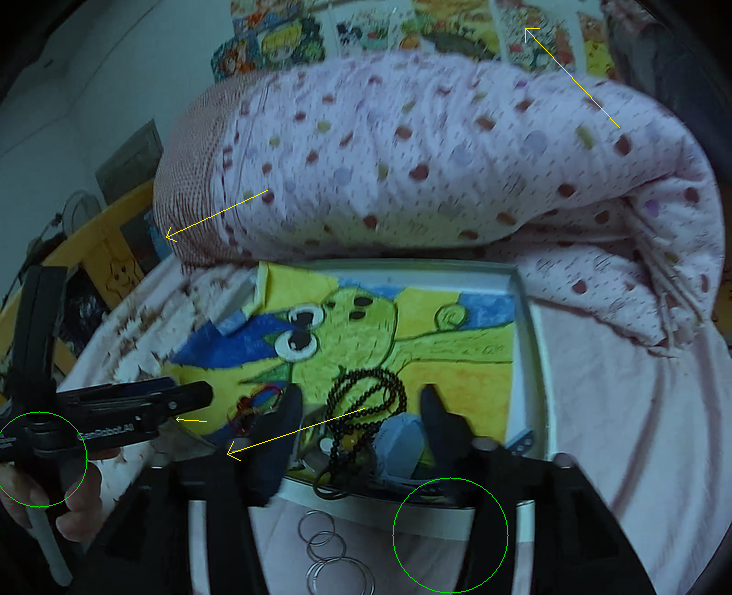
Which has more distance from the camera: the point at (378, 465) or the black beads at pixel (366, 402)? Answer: The black beads at pixel (366, 402)
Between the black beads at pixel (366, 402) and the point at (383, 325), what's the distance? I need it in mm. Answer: 92 mm
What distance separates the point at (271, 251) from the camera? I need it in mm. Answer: 389 mm
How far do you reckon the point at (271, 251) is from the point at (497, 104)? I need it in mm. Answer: 344 mm
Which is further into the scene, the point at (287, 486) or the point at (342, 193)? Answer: The point at (342, 193)
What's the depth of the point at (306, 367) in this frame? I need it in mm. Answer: 286 mm
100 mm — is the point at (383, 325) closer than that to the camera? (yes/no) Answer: No
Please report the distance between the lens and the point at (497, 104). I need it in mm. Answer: 176 mm
